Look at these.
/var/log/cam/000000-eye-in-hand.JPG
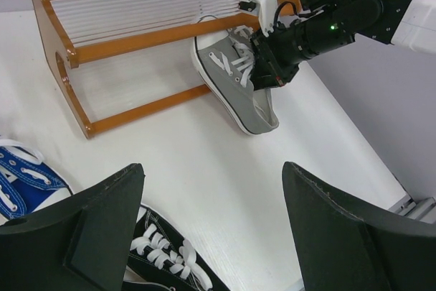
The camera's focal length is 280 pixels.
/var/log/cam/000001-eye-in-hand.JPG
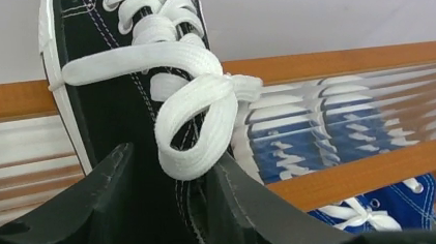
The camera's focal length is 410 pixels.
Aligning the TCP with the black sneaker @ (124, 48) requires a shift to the left.
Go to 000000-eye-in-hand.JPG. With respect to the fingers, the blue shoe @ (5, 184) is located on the left.
